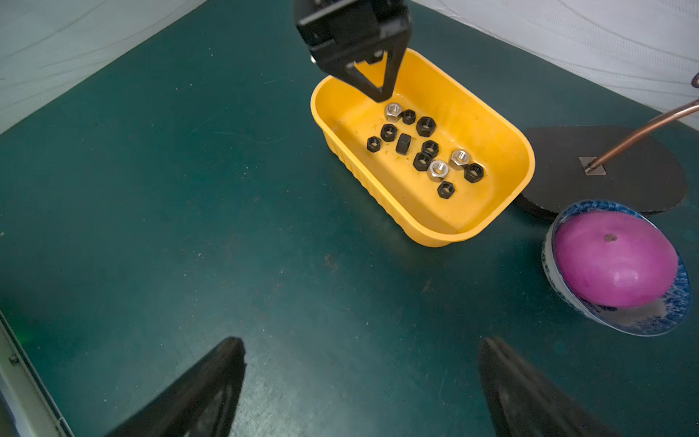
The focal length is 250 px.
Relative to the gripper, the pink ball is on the right.
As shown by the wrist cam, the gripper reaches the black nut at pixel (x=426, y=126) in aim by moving up.
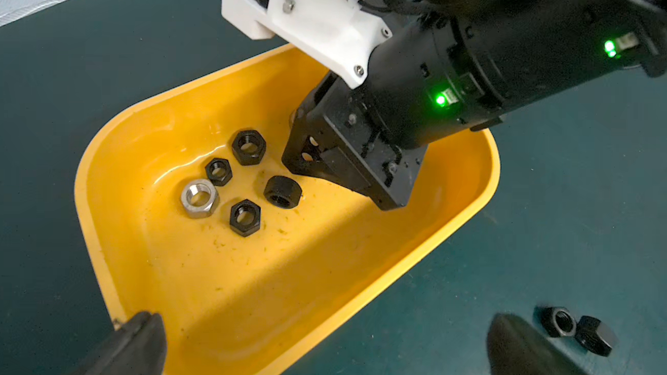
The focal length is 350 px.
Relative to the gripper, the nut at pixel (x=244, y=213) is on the left.
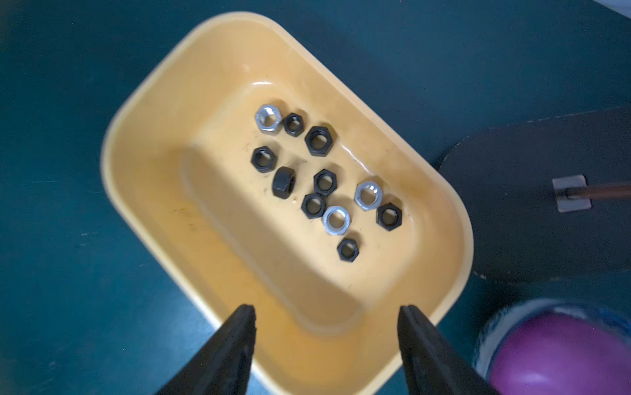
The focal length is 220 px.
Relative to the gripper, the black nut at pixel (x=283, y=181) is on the left.
